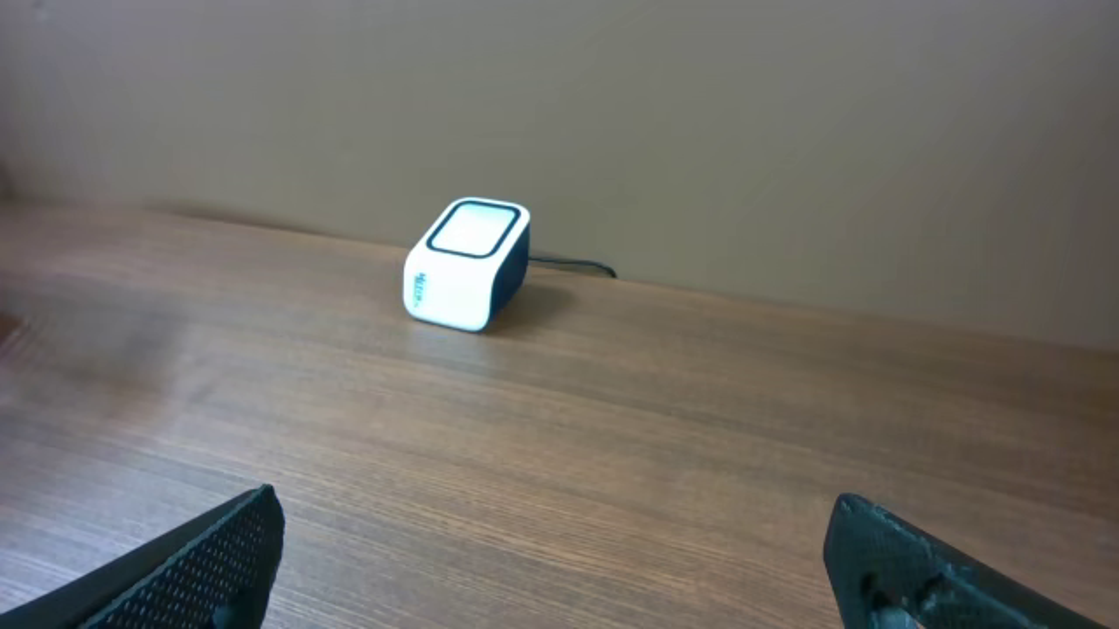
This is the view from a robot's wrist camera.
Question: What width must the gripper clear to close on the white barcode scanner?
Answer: ~11.1cm

